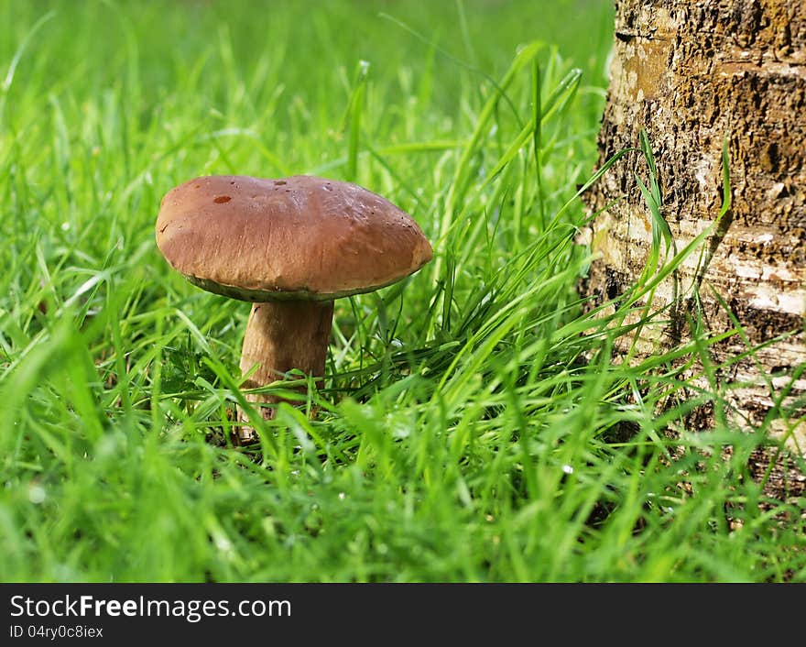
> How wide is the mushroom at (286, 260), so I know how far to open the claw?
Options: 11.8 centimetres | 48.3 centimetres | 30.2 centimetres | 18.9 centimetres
11.8 centimetres
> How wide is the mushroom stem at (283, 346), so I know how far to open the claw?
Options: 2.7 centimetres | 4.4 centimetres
4.4 centimetres
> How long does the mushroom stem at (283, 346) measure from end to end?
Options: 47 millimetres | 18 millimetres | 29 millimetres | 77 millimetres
77 millimetres
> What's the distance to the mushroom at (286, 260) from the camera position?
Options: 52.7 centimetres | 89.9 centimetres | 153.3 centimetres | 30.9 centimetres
52.7 centimetres
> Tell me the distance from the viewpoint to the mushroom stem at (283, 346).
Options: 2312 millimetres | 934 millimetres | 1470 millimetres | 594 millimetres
594 millimetres
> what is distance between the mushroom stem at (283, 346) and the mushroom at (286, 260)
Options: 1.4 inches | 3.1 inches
3.1 inches
